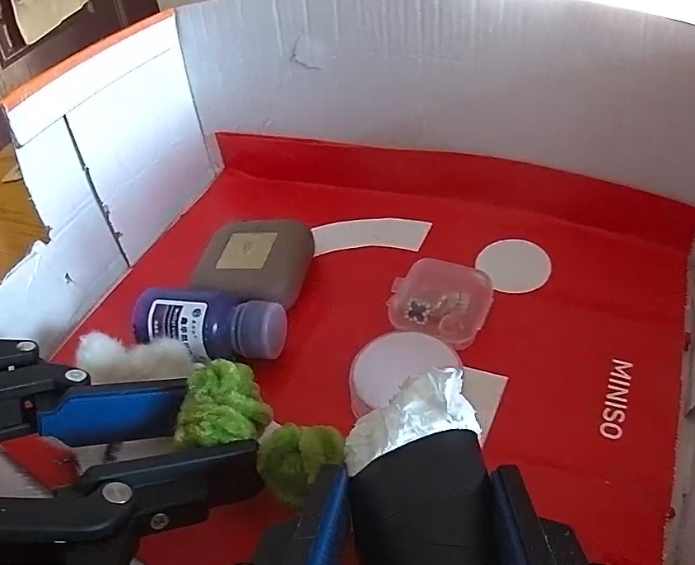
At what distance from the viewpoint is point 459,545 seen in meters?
0.088

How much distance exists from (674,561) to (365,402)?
4.24 inches

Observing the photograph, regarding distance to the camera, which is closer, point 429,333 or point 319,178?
point 429,333

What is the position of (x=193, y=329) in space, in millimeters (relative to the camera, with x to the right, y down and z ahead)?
(-55, 16, 177)

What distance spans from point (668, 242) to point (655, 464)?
0.355ft

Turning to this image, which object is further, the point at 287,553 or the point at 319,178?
the point at 319,178

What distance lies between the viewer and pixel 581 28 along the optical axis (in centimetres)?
15.9

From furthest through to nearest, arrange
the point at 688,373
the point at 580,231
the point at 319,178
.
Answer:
the point at 319,178 → the point at 580,231 → the point at 688,373

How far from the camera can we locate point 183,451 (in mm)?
117

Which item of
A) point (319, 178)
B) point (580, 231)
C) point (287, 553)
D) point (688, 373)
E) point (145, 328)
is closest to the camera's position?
point (287, 553)

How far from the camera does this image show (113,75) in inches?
8.39

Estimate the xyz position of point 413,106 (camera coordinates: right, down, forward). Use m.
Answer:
(0.027, -0.077, 0.213)

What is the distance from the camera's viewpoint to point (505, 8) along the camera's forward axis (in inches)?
6.60

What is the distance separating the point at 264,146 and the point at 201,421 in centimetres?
17.7

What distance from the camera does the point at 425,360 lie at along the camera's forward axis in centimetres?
16.6

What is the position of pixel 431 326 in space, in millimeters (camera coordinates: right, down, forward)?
(30, 15, 179)

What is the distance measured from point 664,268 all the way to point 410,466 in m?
0.156

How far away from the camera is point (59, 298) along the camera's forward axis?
221mm

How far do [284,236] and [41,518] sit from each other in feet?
0.492

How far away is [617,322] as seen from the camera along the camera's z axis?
175 millimetres

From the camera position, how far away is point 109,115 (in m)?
0.219

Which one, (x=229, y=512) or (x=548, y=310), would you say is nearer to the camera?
(x=229, y=512)

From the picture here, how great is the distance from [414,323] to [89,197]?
0.544 ft
